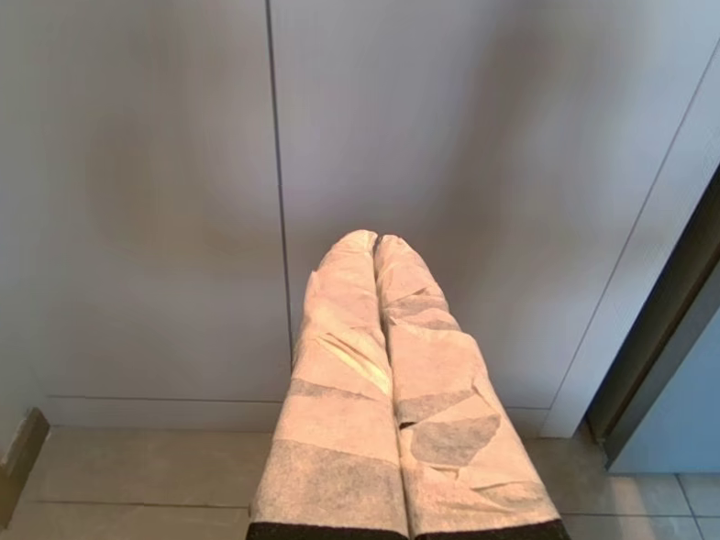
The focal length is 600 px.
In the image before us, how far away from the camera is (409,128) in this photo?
70.6cm

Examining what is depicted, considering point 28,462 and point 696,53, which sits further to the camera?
point 28,462

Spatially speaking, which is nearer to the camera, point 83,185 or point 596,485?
point 83,185

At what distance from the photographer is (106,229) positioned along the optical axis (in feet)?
2.589

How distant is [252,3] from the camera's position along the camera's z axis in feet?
1.972

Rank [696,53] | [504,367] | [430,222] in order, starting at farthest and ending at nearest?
[504,367], [430,222], [696,53]

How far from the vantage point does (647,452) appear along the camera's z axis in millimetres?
1066

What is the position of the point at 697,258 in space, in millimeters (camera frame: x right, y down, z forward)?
(452, -16, 856)

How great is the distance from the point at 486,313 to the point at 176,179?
486 mm

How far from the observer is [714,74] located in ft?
2.226

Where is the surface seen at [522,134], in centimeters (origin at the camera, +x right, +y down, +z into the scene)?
(18.2, -15.6, 71.7)

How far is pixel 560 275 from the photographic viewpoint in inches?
34.54

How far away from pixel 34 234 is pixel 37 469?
0.508 metres

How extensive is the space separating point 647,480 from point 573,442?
0.448ft

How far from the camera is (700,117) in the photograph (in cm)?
71.4

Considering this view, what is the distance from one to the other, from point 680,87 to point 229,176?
1.687 ft

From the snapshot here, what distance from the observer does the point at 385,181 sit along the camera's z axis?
757mm

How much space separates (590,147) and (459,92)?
176mm

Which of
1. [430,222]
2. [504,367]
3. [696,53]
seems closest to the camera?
[696,53]

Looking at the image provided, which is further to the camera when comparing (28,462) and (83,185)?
(28,462)

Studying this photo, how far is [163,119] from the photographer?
2.241ft

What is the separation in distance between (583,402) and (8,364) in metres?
0.986

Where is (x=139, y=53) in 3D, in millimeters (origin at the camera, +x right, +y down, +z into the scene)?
(-233, -227, 629)
